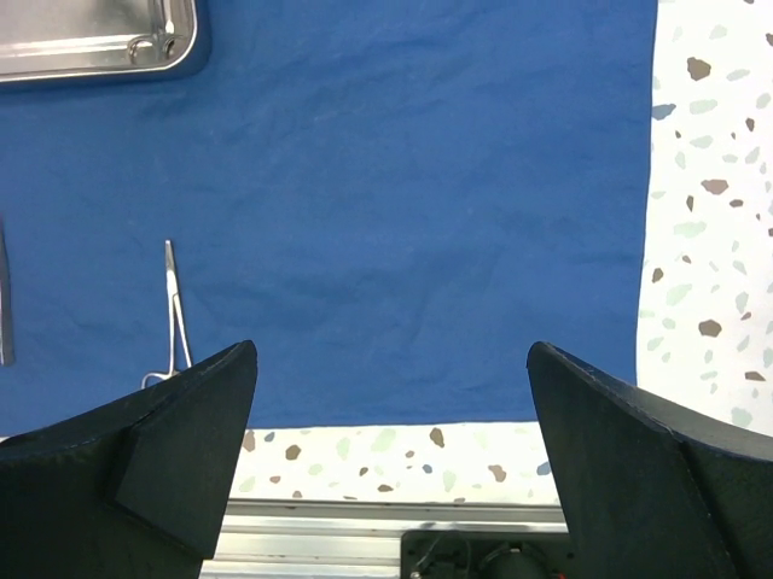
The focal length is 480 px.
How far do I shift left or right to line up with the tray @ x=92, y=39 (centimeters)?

22.6 to the left

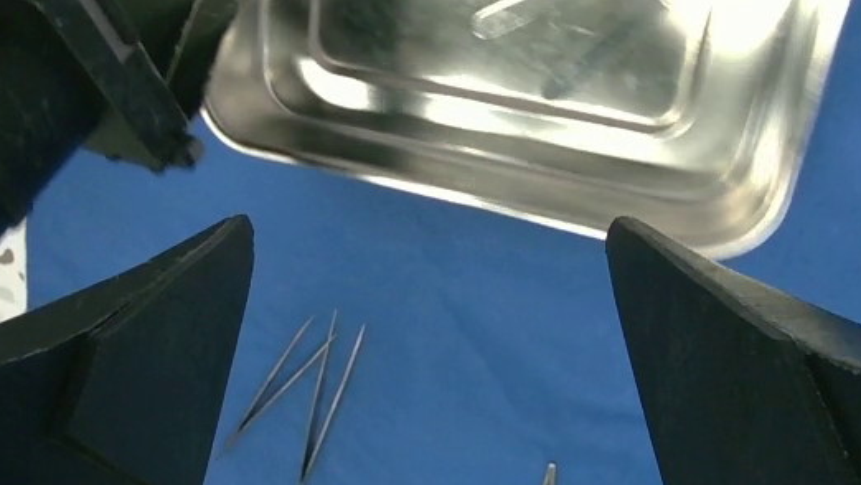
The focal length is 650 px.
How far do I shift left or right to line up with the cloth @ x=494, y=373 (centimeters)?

3.0 to the right

